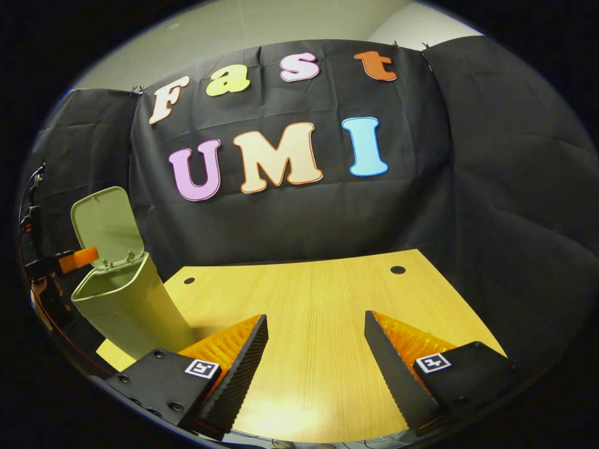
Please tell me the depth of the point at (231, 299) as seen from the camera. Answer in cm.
57.4 cm
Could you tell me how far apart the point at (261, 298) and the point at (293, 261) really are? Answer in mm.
331 mm
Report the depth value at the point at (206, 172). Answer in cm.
84.0 cm
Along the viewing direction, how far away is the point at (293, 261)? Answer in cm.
87.8 cm
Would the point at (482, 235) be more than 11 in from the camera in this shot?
yes
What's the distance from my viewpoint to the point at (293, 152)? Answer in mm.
793 mm
